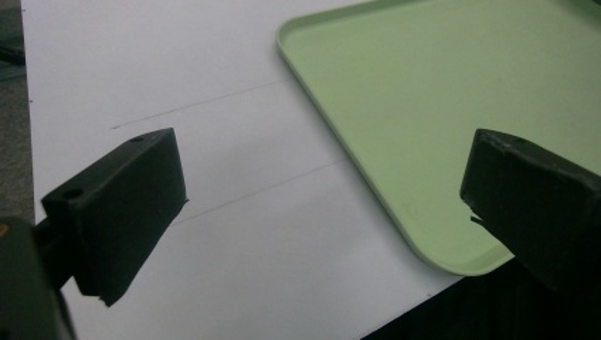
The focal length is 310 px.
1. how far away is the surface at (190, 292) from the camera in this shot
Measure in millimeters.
Around 174mm
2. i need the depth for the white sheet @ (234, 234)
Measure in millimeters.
Around 193mm
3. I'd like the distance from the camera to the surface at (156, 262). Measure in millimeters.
Around 181mm
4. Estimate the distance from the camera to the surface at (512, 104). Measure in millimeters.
Around 273mm
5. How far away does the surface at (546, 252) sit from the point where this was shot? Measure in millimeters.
Around 69mm
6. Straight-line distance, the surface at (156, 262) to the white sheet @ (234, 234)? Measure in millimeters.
Around 47mm
